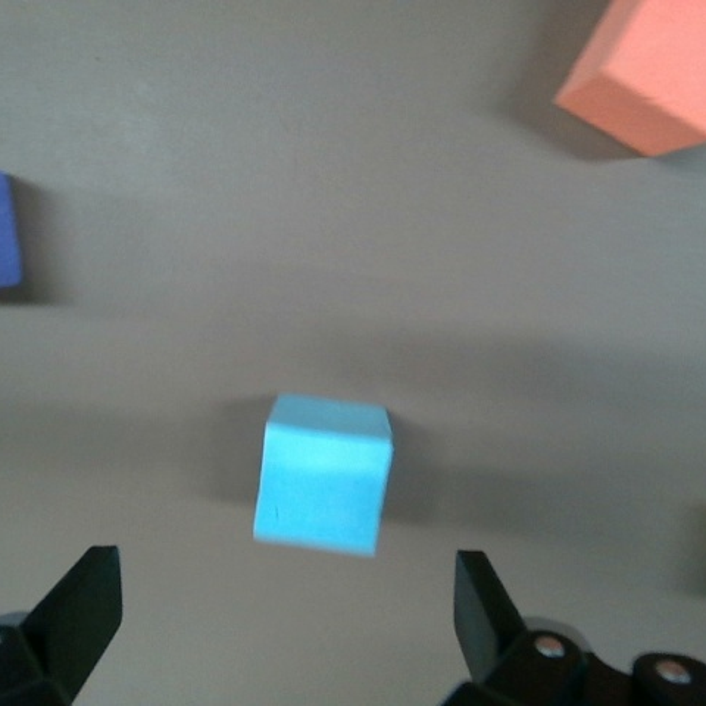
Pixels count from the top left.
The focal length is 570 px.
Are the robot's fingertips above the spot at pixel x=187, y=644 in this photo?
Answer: Yes
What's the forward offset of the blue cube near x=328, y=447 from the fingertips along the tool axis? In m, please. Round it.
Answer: 0.11 m
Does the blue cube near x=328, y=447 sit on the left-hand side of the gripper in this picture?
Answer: No
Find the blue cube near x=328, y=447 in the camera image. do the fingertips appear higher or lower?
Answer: Lower
